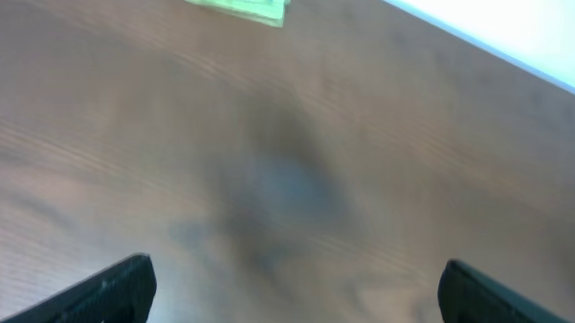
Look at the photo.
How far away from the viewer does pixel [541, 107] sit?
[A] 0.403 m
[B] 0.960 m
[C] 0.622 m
C
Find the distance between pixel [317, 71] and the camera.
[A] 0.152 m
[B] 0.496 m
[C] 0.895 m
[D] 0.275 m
B
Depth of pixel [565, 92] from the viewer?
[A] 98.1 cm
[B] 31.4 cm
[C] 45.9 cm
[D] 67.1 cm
D
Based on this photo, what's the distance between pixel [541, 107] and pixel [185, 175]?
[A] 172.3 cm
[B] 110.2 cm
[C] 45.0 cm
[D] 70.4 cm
D
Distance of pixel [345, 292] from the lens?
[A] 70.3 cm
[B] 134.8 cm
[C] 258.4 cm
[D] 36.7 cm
D
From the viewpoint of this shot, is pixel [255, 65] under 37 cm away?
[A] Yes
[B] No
B
